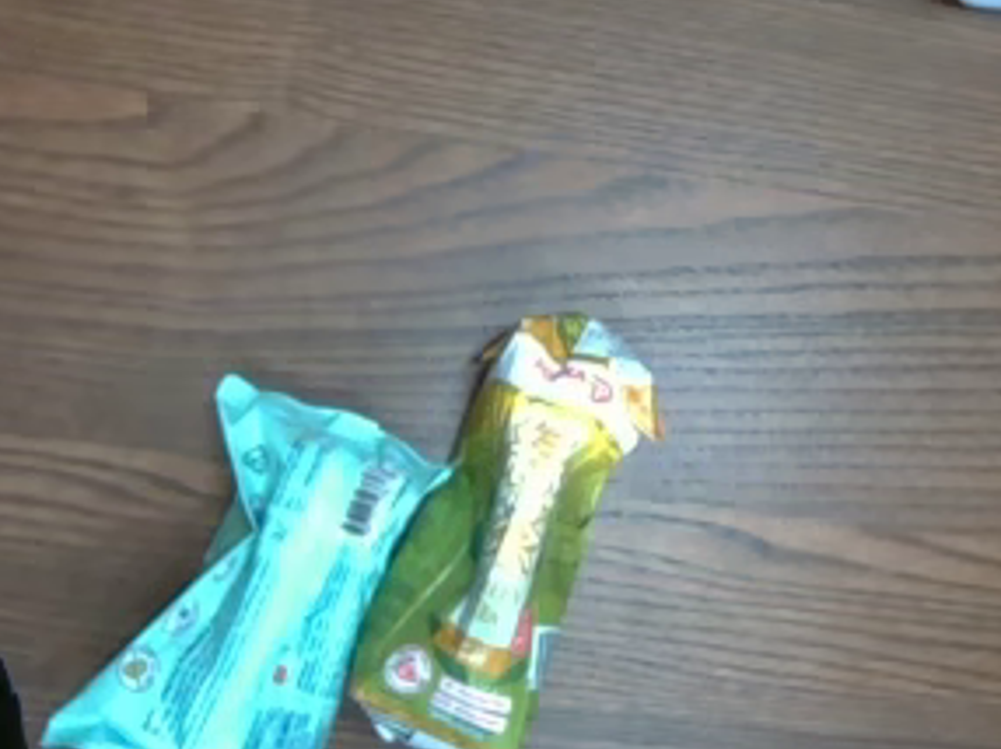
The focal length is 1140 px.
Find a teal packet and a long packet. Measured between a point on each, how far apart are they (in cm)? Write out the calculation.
Teal packet: pixel (201, 715), depth ≈ 33.4 cm
Long packet: pixel (467, 614), depth ≈ 34.8 cm
Offset in the image plane ≈ 8.2 cm
Depth offset = 34.8 − 33.4 = 1.4 cm
Total distance = √(offset in the image plane² + depth offset²) = √(8.2² + 1.4²) = 8.3 cm
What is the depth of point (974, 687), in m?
0.41
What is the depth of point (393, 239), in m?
0.40
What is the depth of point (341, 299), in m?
0.40
